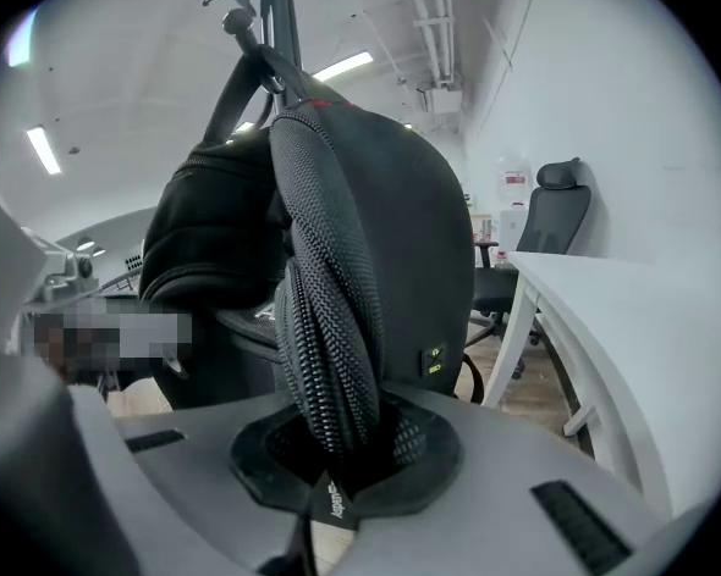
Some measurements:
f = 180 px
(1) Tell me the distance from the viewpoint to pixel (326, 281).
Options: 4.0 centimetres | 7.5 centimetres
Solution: 7.5 centimetres
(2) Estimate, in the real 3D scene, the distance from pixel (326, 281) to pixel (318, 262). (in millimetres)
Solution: 8 millimetres.
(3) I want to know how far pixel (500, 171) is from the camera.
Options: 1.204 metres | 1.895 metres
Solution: 1.204 metres
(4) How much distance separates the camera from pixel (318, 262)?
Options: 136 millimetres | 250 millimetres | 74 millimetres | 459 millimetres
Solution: 74 millimetres
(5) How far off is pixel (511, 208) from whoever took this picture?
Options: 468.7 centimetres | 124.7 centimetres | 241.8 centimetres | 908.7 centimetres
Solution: 124.7 centimetres
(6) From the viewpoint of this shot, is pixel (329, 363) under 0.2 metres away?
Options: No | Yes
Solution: Yes
